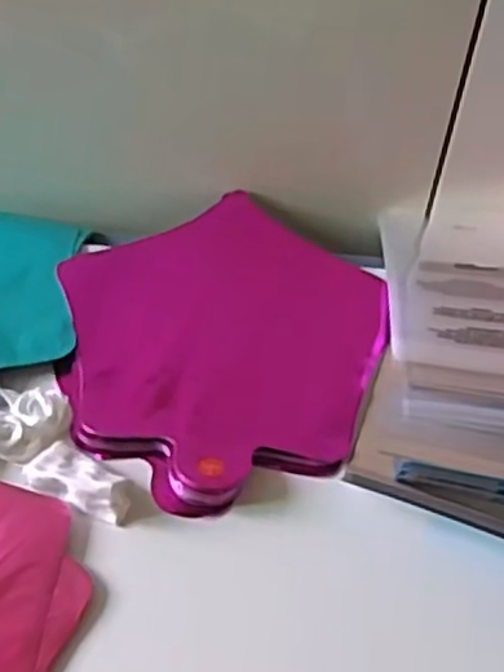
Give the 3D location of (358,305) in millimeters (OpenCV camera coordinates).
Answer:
(75, -22, 590)

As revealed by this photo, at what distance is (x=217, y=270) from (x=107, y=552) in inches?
8.89

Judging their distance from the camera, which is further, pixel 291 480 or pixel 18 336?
pixel 18 336

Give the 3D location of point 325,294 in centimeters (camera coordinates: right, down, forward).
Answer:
(5.2, -3.0, 59.2)

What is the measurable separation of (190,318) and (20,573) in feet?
0.673

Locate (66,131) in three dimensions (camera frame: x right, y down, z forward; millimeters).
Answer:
(-150, -166, 656)

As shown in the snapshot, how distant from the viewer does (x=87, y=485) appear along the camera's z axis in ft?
1.506

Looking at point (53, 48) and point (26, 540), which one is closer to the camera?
point (26, 540)

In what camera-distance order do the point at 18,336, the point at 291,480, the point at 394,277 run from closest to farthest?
1. the point at 291,480
2. the point at 18,336
3. the point at 394,277

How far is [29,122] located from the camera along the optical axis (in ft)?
2.107

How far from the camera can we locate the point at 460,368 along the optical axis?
0.540 metres

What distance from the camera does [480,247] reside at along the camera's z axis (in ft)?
2.142

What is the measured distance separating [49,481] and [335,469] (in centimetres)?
16.5

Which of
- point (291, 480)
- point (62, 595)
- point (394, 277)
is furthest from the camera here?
point (394, 277)

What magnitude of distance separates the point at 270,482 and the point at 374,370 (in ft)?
0.372

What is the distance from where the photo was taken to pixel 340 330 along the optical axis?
1.884 feet

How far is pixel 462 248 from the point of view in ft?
2.159

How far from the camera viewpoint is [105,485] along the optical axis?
17.96 inches

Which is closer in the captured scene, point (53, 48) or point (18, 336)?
point (18, 336)

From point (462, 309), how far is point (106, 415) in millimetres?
255

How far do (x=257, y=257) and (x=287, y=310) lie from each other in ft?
0.178

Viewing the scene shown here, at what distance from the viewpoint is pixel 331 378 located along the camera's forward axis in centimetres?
54.6

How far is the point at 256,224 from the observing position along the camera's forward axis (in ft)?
2.096
